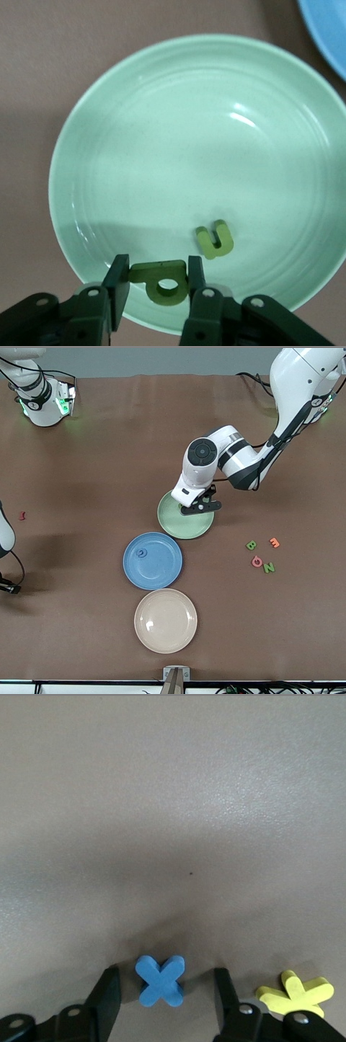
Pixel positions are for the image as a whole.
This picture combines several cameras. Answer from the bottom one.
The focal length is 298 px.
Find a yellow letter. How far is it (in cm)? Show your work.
Pixel: (296, 993)
Endpoints: (261, 986), (325, 1001)
Size in pixels = sqrt((325 - 261)^2 + (1001 - 986)^2) = 66 px
Actual size: about 3.1 cm
Distance from the camera = focal length * actual size / size in pixels = 298 * 3.1 / 66 = 14.0 cm
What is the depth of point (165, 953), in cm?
15.0
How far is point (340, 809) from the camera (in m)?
0.140
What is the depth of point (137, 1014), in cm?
15.5
